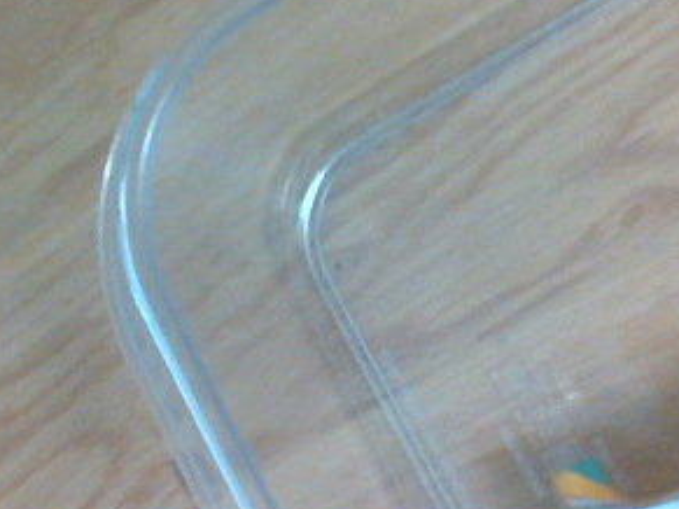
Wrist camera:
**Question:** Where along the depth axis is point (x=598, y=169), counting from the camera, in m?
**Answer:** It's 0.296 meters away.

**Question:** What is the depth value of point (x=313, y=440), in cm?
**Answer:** I'd estimate 30.5 centimeters.

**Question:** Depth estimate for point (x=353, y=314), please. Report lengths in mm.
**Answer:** Roughly 305 millimeters.

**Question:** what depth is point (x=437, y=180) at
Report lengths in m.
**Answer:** It's 0.302 meters away.

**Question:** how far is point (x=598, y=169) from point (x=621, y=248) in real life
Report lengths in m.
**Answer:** Around 0.017 meters, point to point.

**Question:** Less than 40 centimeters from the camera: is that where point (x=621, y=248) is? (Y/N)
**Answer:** Y

